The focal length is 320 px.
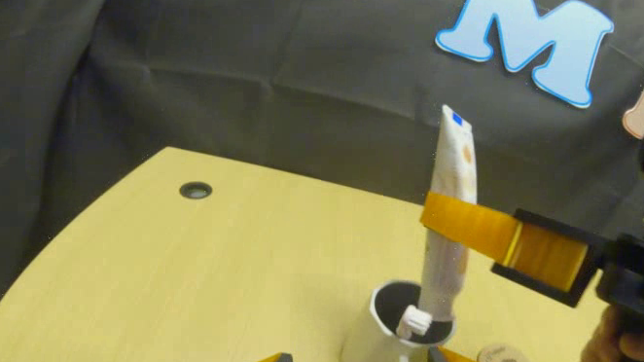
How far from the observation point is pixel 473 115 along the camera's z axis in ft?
2.056

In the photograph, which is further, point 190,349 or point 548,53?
point 548,53

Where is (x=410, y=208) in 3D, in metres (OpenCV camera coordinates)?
(0.190, 0.066, 0.651)

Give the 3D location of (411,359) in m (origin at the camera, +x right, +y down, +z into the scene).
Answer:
(0.074, 0.169, 0.213)

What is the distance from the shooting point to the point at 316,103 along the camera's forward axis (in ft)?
2.168

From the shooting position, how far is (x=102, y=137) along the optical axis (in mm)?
739

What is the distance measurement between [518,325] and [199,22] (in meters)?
0.927

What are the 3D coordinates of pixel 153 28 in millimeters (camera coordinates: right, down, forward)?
(-424, -446, 606)

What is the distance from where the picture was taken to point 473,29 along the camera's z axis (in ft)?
1.793

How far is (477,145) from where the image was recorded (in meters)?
0.653

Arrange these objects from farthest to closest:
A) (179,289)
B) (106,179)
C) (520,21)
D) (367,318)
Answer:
(106,179) → (520,21) → (179,289) → (367,318)

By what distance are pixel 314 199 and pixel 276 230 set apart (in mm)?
141

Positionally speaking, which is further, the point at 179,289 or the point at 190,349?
the point at 179,289

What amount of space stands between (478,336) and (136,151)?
0.904 meters

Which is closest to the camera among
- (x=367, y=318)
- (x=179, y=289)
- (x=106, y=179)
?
(x=367, y=318)

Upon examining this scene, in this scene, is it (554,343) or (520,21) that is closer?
(554,343)

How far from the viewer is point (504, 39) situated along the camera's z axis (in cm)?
53.8

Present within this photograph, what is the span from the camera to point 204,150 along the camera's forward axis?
28.76 inches

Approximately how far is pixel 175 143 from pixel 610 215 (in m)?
1.288

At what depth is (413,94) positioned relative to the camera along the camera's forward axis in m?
0.628

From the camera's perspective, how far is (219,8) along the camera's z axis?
1.908 feet

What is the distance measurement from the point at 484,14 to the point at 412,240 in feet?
1.910

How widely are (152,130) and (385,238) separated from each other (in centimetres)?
65.2
